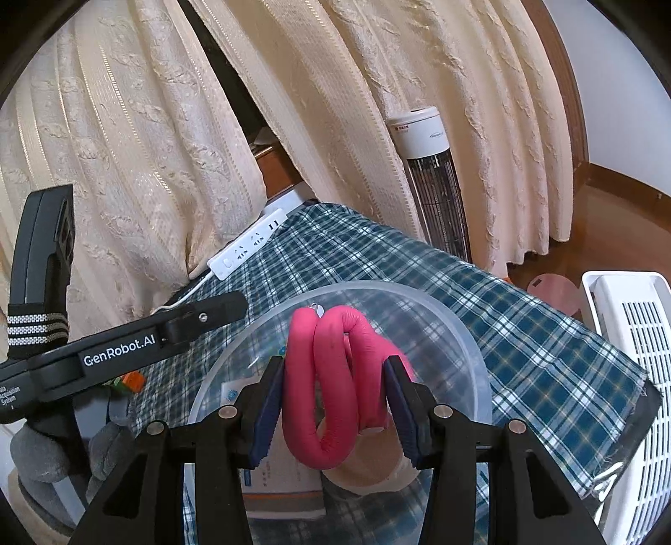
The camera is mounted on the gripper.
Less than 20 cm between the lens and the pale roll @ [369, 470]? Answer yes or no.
yes

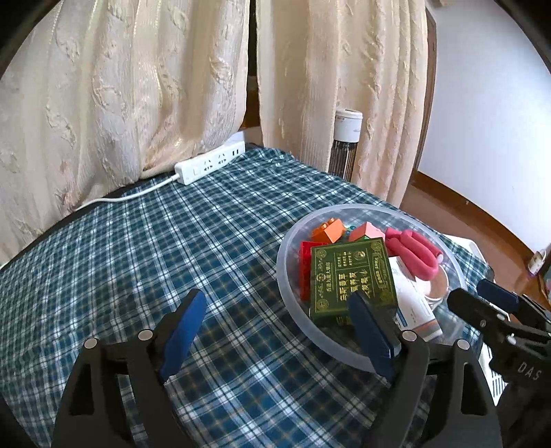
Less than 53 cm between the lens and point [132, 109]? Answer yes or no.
yes

